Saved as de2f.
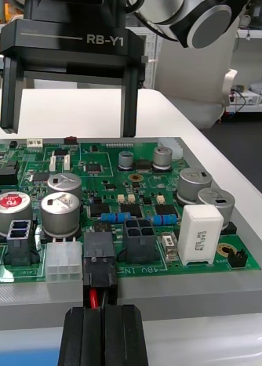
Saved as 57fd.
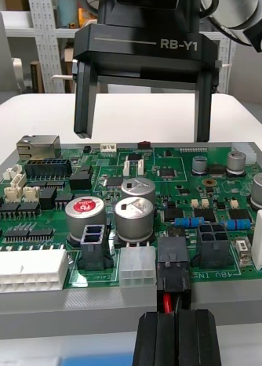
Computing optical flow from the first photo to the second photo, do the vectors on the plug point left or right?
Right.
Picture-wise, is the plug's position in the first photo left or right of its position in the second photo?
Left.
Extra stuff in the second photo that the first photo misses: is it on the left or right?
Left.
